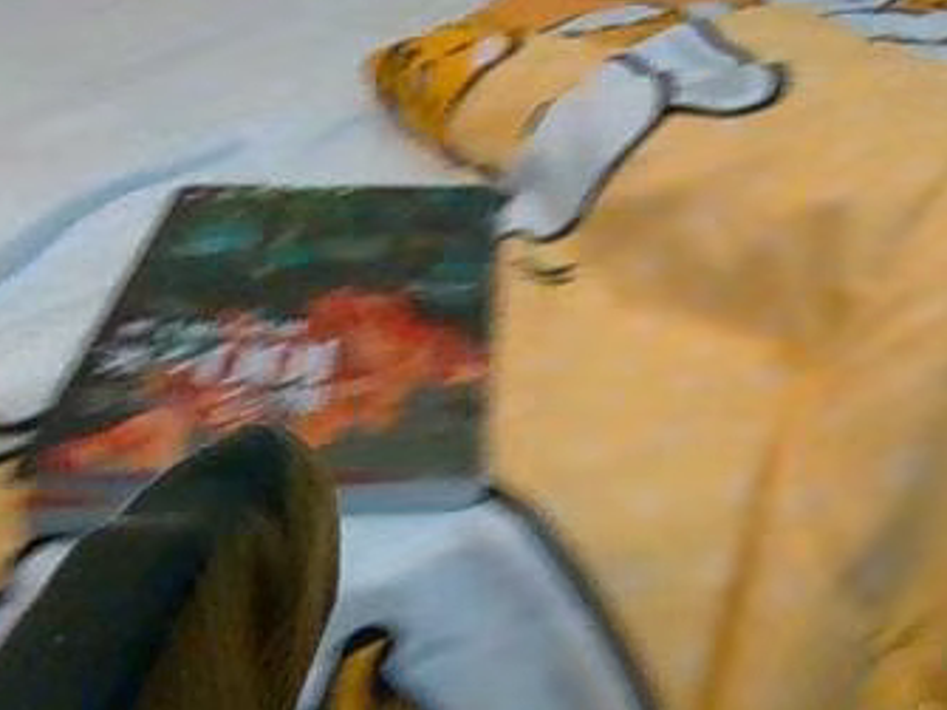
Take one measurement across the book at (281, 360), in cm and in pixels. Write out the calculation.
Real size ≈ 13.8 cm
Opposite edges: (77, 360), (487, 360)
Size in the image = 487 - 77 = 410 px
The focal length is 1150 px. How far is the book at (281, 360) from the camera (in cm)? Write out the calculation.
Depth = focal length * real size / size in the image = 1150 * 13.8 / 410 = 38.7 cm
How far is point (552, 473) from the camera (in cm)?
33.9
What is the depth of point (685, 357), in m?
0.38
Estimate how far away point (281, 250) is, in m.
0.45
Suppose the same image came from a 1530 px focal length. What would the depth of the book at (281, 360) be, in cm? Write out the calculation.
Depth = focal length * real size / size in the image = 1530 * 13.8 / 410 = 51.5 cm
